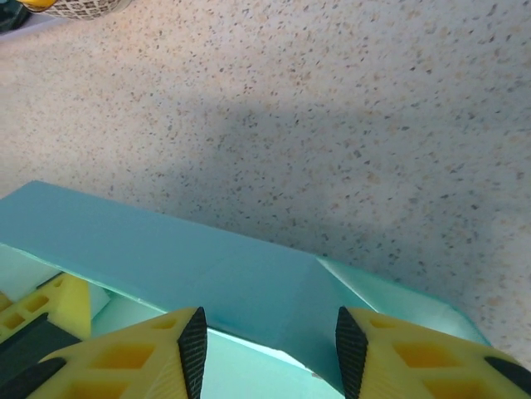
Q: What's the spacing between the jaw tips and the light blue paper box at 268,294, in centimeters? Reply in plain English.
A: Straight-line range from the fingertips to the light blue paper box at 268,294: 1 cm.
